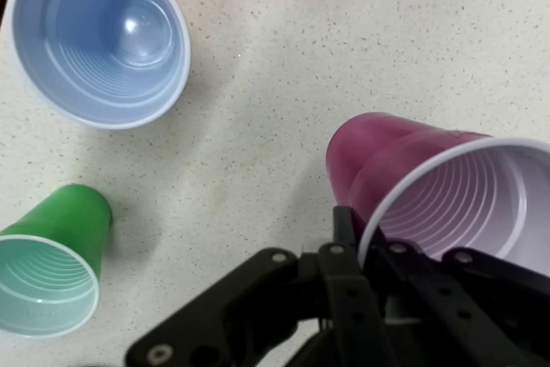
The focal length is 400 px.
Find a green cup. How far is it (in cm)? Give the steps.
Pixel: (28, 277)
Edge pixels: (14, 223), (86, 321)
Apparent size = √((86 - 14)² + (321 - 223)²) = 122 px
Physical size ≈ 8.6 cm
Depth = focal length × physical size / apparent size = 400 × 8.6 / 122 = 28.2 cm
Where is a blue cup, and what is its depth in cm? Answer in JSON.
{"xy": [102, 49], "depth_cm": 29.4}
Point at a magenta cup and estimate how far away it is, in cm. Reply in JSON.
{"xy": [453, 188], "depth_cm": 21.5}
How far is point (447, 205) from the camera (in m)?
0.216
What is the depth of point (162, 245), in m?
0.407
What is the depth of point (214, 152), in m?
0.374
